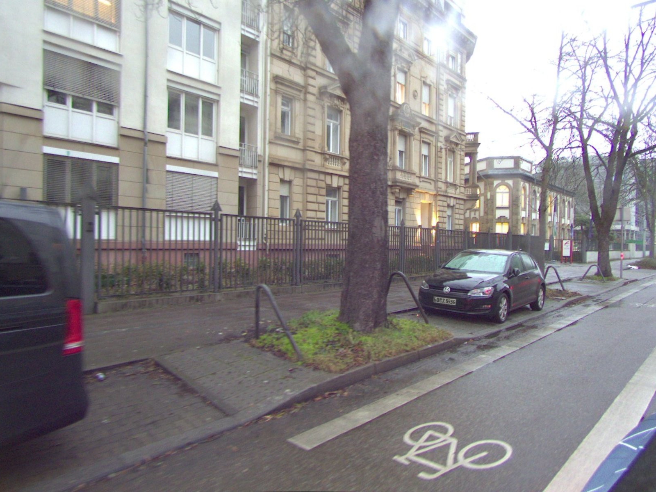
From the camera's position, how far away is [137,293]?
9233 mm

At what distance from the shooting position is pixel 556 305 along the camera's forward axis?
36.2 ft

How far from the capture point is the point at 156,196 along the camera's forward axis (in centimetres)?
1395

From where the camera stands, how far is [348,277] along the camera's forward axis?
20.9ft

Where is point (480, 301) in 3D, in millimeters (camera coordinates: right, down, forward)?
(2965, 1049, 8153)

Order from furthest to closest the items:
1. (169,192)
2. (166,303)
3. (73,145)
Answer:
1. (169,192)
2. (73,145)
3. (166,303)

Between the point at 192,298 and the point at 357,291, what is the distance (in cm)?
421

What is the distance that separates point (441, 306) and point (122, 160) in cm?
1088

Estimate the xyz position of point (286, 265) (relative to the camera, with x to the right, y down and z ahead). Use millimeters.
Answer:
(-1109, 497, 10818)

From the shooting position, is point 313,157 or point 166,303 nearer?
point 166,303

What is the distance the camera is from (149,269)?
8222mm

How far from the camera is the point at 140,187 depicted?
44.3ft

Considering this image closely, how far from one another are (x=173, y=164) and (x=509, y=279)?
11.5 meters

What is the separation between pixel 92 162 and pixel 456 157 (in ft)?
80.7

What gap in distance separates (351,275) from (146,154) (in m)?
10.4

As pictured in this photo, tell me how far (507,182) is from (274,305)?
36.9 metres

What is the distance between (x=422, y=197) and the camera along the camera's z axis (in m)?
26.7

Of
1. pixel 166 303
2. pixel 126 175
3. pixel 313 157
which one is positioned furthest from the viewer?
pixel 313 157

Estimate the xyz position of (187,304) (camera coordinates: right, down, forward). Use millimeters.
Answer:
(-2954, 1171, 8412)

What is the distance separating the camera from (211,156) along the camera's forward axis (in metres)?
15.7

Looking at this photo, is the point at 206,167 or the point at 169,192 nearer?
the point at 169,192

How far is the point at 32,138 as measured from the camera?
36.9ft

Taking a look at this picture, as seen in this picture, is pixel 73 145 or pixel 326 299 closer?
pixel 326 299
